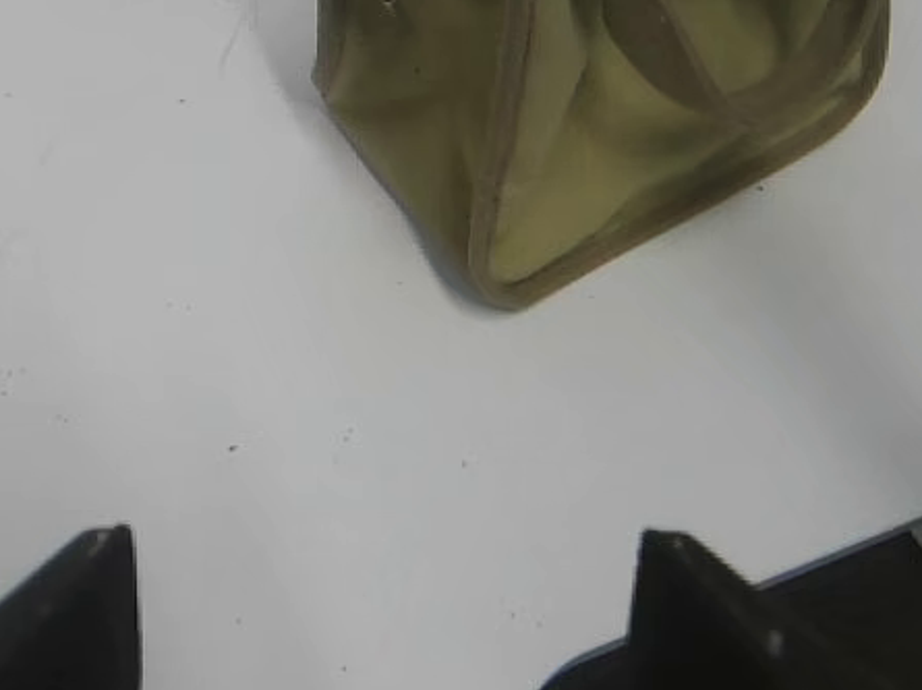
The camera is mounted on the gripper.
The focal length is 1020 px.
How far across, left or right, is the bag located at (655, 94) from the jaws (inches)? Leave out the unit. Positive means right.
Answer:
4.1
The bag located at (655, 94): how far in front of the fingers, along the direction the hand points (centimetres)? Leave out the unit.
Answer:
28.3
